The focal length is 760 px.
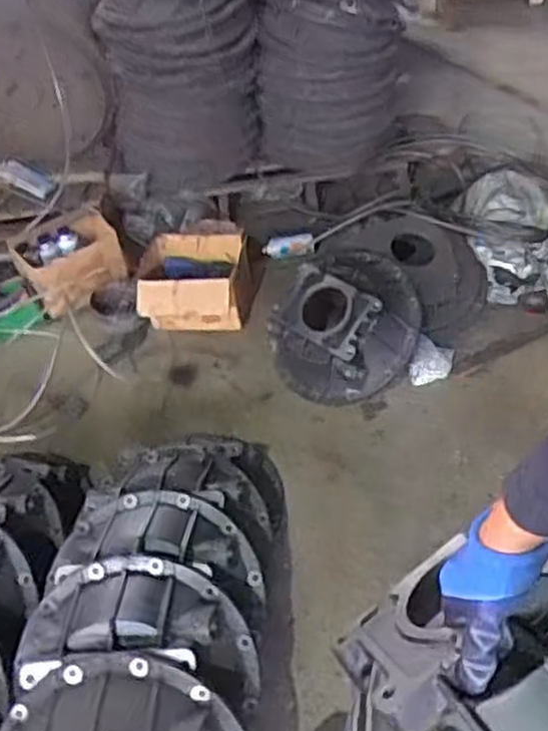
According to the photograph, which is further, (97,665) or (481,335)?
(481,335)

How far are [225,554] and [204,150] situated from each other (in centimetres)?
133.1

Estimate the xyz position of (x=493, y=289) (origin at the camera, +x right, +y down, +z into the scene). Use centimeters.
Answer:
(60.2, -20.9, 203.7)

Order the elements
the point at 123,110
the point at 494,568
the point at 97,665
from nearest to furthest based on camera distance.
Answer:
the point at 494,568 → the point at 97,665 → the point at 123,110

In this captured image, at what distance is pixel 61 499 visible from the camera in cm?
157.2

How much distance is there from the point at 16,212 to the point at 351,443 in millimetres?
1153

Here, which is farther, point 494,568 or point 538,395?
point 538,395

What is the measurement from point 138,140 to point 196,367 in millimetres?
748

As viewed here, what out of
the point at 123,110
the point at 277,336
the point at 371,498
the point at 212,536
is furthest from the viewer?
the point at 123,110

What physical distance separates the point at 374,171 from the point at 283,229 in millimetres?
361

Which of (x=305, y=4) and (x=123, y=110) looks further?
(x=123, y=110)

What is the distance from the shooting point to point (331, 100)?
220.9 centimetres

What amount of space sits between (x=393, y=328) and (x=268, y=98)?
2.749ft

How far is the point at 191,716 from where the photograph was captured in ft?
3.614

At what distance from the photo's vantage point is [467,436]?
5.525ft

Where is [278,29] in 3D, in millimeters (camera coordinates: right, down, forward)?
(11, -902, 2014)

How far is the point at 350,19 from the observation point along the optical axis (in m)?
2.071

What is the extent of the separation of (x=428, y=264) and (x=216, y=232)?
58.4 cm

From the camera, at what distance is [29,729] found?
1.126m

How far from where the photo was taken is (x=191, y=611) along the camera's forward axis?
1.220 metres

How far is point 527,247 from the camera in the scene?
2051 mm

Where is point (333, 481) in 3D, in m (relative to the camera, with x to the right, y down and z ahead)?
(0.130, 0.250, 1.656)

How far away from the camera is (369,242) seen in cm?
195.9
